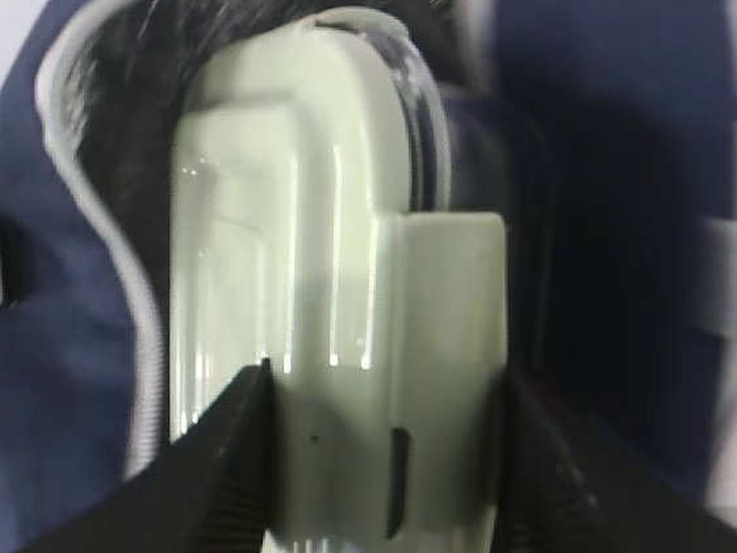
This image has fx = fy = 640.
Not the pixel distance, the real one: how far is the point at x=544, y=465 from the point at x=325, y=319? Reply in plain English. The point at x=544, y=465 and the point at x=325, y=319 are 0.038m apart.
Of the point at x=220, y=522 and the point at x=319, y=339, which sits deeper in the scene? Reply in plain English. Of the point at x=220, y=522 and the point at x=319, y=339, the more distant from the viewpoint is the point at x=319, y=339.
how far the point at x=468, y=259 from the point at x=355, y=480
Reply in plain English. The segment joining the point at x=468, y=259 and the point at x=355, y=480 has a length of 0.037m.
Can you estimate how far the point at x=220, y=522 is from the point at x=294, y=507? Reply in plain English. The 3D distance between the point at x=294, y=507 and the point at x=220, y=522 comes to 0.029m.
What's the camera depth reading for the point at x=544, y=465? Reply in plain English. The scene depth at the point at x=544, y=465 is 0.086m.
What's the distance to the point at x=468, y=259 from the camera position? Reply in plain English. The point at x=468, y=259 has a depth from the camera of 0.097m.
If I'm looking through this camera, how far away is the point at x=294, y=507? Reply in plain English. Relative to the camera, the point at x=294, y=507 sits at a depth of 0.105m.
